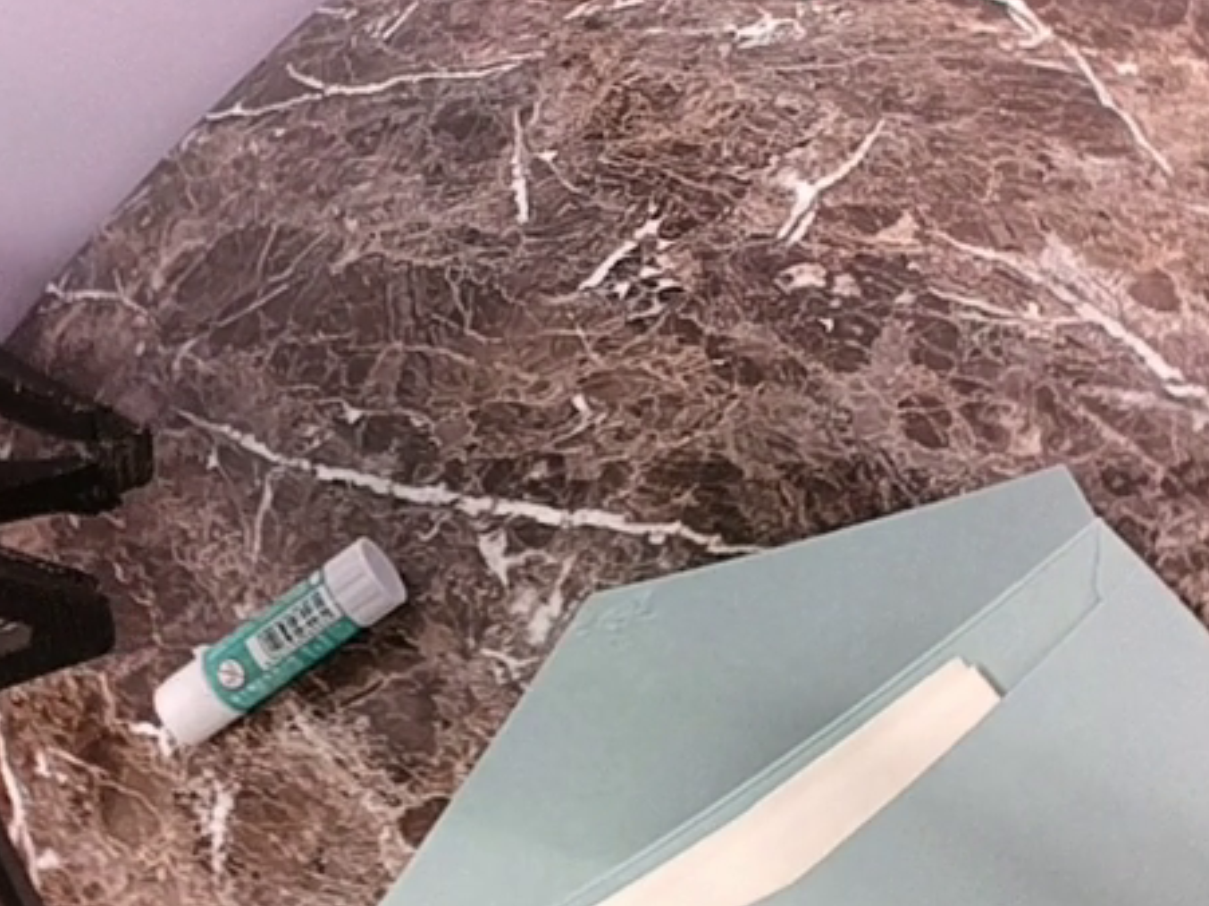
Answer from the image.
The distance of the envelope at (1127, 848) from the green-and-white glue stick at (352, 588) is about 0.213 m.
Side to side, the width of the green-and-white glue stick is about 0.021 m.
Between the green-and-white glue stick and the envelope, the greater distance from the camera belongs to the green-and-white glue stick.
